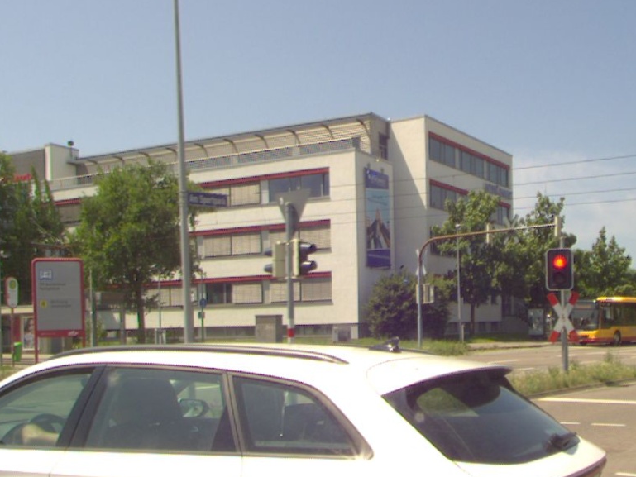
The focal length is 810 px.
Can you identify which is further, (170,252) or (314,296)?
(314,296)

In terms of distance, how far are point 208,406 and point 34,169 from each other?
199 feet

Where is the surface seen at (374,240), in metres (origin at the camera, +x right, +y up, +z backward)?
(3.64, -0.12, -52.47)

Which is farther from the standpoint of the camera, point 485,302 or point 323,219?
point 485,302

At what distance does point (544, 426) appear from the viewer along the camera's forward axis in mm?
2971

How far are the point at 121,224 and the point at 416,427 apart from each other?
4397 centimetres

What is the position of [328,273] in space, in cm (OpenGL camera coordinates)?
(74, -217, -5178)

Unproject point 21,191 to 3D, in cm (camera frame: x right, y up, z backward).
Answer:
(-2138, 317, -6098)

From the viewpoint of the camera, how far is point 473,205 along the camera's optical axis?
2129 inches

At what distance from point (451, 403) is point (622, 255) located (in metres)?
68.4

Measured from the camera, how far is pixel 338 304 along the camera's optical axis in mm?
51200

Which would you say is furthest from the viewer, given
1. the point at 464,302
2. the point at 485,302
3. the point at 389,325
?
the point at 485,302

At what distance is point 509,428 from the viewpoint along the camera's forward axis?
9.21 feet

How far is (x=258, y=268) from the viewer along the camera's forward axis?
5455 centimetres

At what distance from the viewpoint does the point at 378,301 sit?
49116mm

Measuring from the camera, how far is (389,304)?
161ft

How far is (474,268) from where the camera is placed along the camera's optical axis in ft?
168

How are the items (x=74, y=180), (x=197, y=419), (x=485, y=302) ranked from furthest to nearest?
1. (x=74, y=180)
2. (x=485, y=302)
3. (x=197, y=419)

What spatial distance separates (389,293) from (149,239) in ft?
47.2

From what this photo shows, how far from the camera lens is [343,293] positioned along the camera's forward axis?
51102mm

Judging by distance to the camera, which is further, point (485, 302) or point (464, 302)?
point (485, 302)

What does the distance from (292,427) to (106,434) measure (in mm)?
950

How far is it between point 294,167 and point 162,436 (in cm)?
5020
